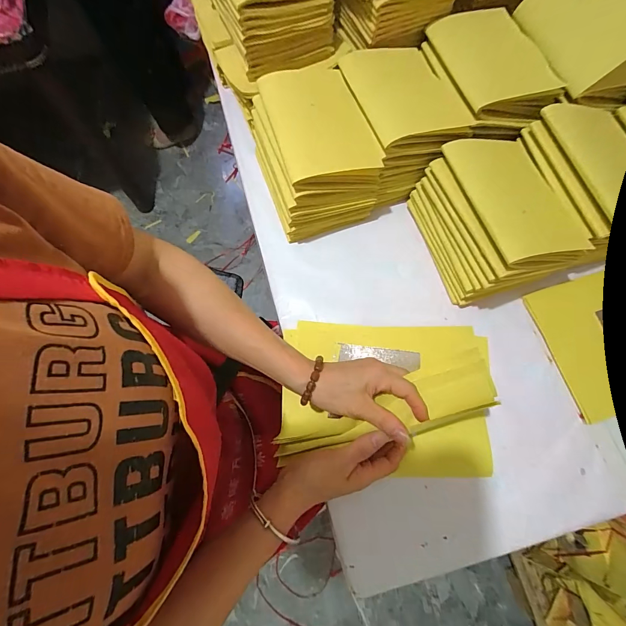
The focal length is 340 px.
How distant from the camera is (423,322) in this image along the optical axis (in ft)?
1.387

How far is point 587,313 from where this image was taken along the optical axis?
0.422m

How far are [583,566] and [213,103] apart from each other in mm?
2238

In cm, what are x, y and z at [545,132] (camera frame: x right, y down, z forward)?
(27.8, -21.6, 40.8)

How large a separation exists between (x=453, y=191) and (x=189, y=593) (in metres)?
0.461

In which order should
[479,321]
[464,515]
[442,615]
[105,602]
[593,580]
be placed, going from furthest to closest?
[442,615], [593,580], [479,321], [464,515], [105,602]

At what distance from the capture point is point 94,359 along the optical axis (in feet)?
0.557

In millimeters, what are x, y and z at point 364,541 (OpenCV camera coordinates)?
(55, 243, 363)

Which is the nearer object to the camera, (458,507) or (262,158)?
(458,507)

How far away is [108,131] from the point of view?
64.41 inches

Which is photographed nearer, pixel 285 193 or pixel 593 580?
pixel 285 193

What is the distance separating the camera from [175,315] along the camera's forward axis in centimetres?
32.2

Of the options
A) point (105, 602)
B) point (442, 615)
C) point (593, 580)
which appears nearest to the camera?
point (105, 602)

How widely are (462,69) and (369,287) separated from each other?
1.225ft

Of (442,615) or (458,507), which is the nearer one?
(458,507)

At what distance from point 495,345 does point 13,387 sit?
45.0 cm

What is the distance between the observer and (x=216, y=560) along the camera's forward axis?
0.299 meters

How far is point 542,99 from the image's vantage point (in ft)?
1.297

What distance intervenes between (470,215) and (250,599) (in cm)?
129.8

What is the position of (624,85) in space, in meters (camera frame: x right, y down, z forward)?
(0.367, -0.268, 0.402)

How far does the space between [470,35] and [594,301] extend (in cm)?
39.9

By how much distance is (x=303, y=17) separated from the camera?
40.8 centimetres

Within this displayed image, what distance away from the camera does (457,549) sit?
35.6 centimetres
